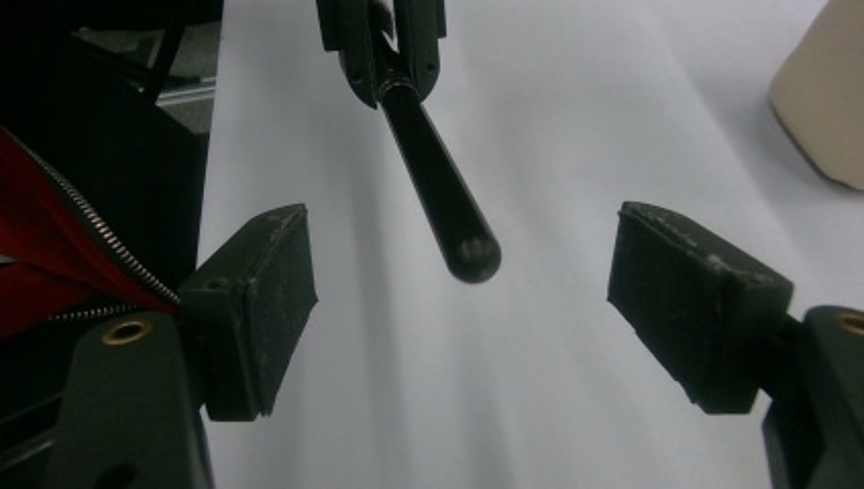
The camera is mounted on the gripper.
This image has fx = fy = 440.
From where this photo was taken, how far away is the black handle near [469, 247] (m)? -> Depth: 0.09 meters.
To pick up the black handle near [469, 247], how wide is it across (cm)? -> 1 centimeter or so.
